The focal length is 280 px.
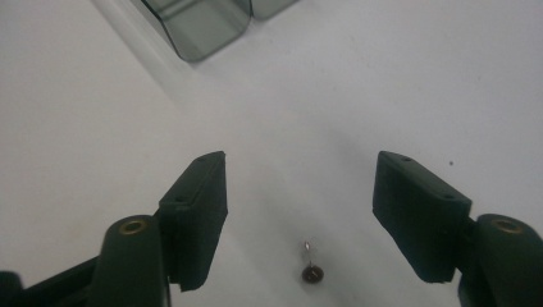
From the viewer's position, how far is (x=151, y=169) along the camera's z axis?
17.0 centimetres

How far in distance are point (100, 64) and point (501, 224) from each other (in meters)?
0.237

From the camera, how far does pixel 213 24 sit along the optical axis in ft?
0.592

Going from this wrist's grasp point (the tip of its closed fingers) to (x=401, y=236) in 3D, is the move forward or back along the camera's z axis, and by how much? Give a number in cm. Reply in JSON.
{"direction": "back", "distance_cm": 2.7}

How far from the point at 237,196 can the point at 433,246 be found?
0.111 meters

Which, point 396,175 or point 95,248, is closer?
point 396,175

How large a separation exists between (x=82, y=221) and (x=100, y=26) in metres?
0.150

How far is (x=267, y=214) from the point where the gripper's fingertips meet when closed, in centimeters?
5.6

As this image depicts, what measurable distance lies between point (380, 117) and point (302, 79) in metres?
0.058

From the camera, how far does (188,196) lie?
0.071 metres

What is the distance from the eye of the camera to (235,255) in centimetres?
15.2

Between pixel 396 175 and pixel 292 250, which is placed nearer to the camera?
pixel 396 175

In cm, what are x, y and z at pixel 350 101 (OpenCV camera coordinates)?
(5.3, -3.4, 18.6)

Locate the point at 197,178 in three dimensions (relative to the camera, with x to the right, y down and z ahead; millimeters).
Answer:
(-21, 7, 81)

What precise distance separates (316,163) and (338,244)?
1.92 inches

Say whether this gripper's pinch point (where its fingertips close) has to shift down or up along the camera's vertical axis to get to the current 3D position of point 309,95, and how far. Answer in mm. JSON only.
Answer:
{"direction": "up", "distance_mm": 46}

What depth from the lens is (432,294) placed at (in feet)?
0.472

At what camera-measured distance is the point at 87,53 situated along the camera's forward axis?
0.669 ft

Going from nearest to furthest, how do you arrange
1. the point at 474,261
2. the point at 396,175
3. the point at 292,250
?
the point at 474,261 → the point at 396,175 → the point at 292,250

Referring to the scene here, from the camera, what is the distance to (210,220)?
80mm

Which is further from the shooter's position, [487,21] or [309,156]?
[487,21]

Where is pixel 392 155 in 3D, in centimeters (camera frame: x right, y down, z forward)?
(4.1, 0.1, 9.4)

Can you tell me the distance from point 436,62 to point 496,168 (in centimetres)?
8.2

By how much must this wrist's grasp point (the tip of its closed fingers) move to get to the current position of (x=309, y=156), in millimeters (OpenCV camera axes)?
(15, -4, 60)

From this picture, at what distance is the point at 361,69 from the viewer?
7.68 inches

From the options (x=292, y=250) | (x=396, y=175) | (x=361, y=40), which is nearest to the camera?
(x=396, y=175)

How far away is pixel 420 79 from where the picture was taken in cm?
19.2
